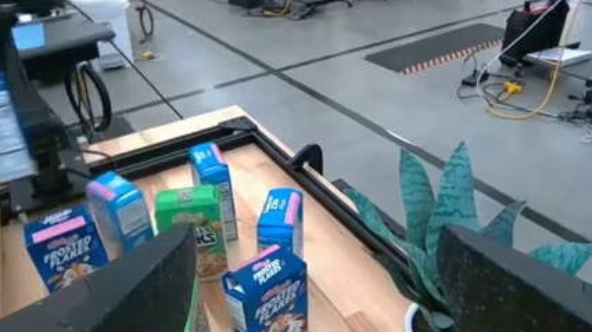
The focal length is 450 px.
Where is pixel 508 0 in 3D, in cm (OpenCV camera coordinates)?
(242.8, -190.0, 519.6)

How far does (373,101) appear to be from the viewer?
312.6 cm

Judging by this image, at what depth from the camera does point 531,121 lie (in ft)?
9.162

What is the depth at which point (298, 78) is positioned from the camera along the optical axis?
3.534m

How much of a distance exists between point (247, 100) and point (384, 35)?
73.66 inches

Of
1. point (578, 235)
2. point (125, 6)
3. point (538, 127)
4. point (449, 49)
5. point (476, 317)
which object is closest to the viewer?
point (476, 317)

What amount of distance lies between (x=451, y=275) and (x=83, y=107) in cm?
188.8

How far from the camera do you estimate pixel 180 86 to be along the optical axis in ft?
11.452

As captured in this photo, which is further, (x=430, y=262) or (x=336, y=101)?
(x=336, y=101)

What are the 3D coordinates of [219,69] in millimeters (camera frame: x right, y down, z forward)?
(-653, -821, 3788)

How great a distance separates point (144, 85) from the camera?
3539 millimetres

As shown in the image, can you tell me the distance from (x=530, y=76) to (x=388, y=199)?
1952 mm

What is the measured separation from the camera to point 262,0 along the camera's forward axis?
17.856 feet

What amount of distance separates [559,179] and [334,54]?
222.7 cm

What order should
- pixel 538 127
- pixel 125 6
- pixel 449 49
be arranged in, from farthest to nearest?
pixel 449 49 → pixel 125 6 → pixel 538 127

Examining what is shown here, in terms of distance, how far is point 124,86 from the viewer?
138.64 inches

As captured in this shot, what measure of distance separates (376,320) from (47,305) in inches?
19.60

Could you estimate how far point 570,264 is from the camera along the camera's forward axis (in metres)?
0.326

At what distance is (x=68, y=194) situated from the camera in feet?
2.327

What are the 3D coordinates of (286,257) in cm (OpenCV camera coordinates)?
(-1.0, 8.9, 43.2)

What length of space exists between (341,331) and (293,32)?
438.4 cm

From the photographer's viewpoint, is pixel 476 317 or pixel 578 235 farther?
pixel 578 235
